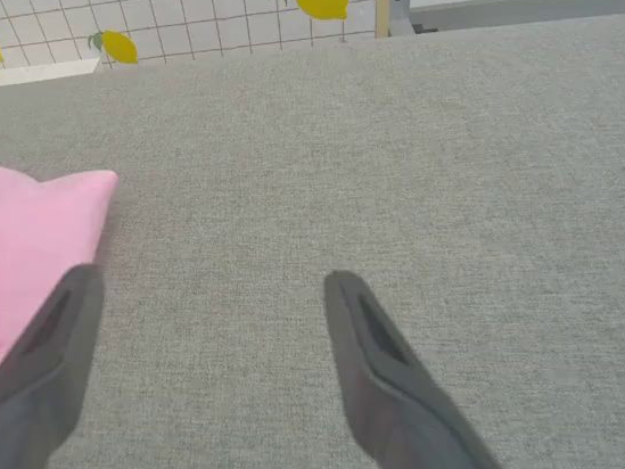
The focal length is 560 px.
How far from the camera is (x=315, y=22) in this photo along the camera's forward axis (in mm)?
821

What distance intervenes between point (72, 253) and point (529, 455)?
0.604 ft

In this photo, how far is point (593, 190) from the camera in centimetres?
26.7

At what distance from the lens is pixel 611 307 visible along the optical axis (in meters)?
0.224

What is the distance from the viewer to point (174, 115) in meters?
0.320

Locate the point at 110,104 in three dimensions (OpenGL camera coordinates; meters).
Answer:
(-0.127, 0.084, -0.340)

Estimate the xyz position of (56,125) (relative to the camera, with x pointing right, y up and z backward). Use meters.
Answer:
(-0.157, 0.068, -0.324)

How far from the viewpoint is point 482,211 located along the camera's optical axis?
0.258 metres

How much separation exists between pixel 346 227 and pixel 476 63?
0.155 metres

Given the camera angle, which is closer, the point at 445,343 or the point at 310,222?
the point at 445,343

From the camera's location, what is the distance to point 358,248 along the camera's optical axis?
0.241 metres

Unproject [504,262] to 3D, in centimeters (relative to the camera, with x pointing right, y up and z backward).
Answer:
(7.3, -1.1, -23.8)

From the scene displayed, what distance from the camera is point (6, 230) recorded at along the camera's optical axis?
0.236 m

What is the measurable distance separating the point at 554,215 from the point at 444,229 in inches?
1.80

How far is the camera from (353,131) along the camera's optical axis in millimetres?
299

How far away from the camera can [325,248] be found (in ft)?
0.791

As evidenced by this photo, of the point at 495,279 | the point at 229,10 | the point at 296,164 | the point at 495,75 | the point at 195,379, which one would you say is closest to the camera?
the point at 195,379

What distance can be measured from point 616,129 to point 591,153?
24 millimetres

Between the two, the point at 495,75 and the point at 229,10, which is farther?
the point at 229,10

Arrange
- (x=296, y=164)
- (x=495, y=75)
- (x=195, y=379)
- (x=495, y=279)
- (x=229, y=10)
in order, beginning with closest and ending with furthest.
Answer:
1. (x=195, y=379)
2. (x=495, y=279)
3. (x=296, y=164)
4. (x=495, y=75)
5. (x=229, y=10)

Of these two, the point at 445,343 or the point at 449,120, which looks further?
the point at 449,120

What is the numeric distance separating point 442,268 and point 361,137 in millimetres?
91

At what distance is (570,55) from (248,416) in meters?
0.282
